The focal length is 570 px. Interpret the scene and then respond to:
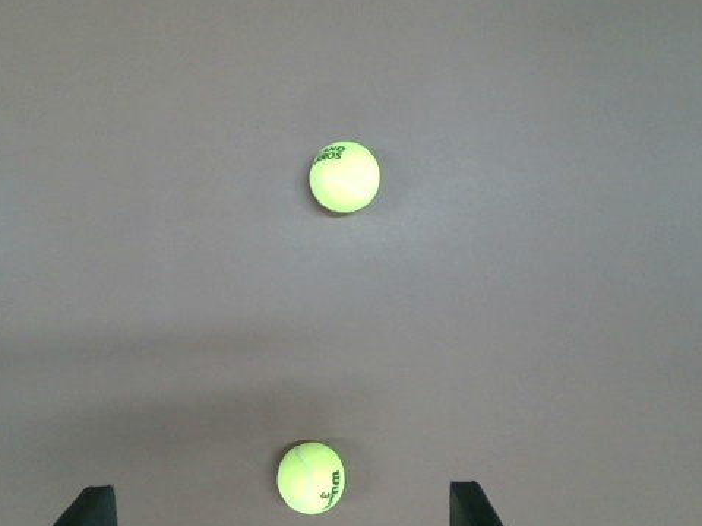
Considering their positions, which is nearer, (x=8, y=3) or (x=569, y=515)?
(x=8, y=3)

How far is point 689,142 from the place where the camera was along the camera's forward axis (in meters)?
0.608

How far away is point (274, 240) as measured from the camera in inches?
22.50

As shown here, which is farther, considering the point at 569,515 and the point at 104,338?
the point at 569,515

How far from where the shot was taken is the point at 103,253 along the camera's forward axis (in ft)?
1.825

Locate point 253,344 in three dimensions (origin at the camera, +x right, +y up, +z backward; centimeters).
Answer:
(-10.0, -8.3, -57.0)

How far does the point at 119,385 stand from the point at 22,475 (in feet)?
0.451

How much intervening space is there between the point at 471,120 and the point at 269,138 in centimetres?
20.6

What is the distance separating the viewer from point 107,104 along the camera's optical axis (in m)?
0.556

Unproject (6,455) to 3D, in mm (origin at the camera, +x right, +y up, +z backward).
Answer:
(-352, -197, -549)

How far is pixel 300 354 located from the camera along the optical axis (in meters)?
0.574

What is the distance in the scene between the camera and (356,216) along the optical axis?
57.9 cm

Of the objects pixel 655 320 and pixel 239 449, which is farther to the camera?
pixel 655 320

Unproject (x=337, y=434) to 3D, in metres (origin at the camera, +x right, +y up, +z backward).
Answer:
(-0.015, -0.178, -0.578)

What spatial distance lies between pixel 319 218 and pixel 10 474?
41.1cm

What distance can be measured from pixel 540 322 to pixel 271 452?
1.015 ft

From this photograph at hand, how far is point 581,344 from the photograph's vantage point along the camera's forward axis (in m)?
0.599

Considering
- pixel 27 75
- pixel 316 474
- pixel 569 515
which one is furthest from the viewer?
pixel 569 515

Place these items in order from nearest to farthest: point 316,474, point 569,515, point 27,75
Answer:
point 316,474
point 27,75
point 569,515

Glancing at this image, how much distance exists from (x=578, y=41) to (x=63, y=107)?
52.4 centimetres

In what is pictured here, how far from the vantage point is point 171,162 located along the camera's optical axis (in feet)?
1.844

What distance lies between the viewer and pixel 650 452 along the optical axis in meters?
0.607

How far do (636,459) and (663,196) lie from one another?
0.279 m
